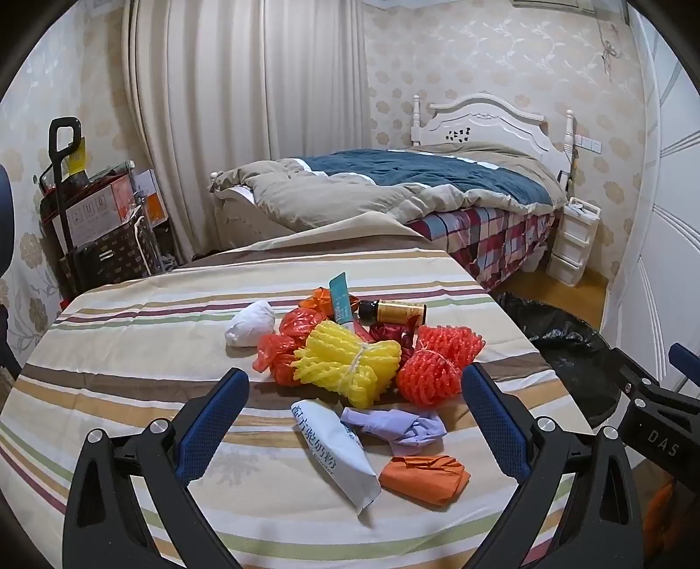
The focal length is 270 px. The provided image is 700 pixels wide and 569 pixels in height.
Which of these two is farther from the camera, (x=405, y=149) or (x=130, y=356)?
(x=405, y=149)

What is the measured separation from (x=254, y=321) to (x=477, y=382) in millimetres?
217

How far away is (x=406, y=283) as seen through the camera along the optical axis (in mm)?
350

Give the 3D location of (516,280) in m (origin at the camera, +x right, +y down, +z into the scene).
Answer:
(1.070, -0.087, 1.509)

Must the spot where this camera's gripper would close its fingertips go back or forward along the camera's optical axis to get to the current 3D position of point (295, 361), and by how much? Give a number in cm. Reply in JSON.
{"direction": "forward", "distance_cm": 6.0}

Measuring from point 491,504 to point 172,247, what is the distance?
2.05 meters

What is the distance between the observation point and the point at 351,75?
1860 mm

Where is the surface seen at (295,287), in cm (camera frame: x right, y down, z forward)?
(-7.4, -0.9, 35.0)

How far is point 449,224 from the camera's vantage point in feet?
2.16

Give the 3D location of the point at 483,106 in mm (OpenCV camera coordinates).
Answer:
(1118, -1595, 1662)

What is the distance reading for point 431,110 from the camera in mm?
2112

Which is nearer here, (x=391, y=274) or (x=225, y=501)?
(x=225, y=501)

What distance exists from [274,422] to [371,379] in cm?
8.8

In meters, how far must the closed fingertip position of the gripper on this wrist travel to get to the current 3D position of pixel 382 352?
0.06

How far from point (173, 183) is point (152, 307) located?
5.466 ft

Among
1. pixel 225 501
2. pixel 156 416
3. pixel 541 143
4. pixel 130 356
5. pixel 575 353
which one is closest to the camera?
pixel 225 501

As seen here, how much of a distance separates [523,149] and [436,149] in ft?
2.49

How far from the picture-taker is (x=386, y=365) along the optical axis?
18.2 centimetres

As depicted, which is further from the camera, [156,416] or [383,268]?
[383,268]

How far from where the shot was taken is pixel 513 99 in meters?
1.45

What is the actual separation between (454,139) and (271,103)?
1.61m

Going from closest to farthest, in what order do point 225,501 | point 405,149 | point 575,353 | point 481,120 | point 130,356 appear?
1. point 225,501
2. point 130,356
3. point 575,353
4. point 481,120
5. point 405,149

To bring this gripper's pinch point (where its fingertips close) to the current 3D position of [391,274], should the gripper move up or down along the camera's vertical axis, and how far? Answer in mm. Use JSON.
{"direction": "up", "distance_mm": 63}

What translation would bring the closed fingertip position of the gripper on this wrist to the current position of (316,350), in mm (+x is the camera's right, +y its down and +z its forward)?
(-25, 6, 61)

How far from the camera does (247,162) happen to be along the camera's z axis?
1.73 m

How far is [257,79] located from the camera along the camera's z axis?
1.41m

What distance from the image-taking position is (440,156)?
1.74m
